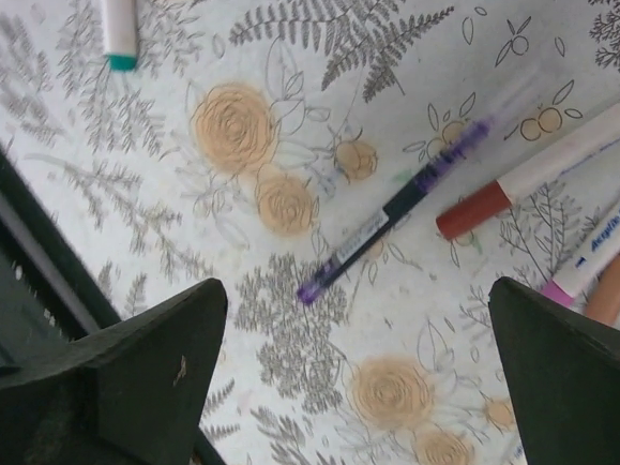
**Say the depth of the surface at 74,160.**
I'd say 24.1 centimeters.

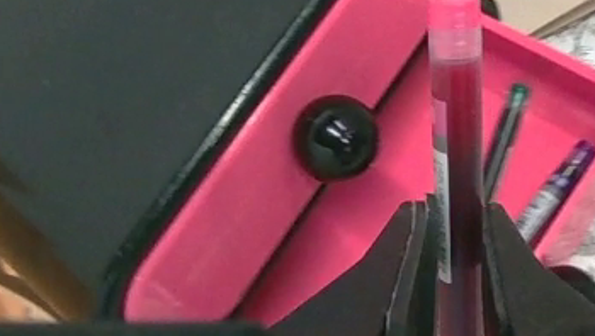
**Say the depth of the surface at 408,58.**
I'd say 31.2 centimeters.

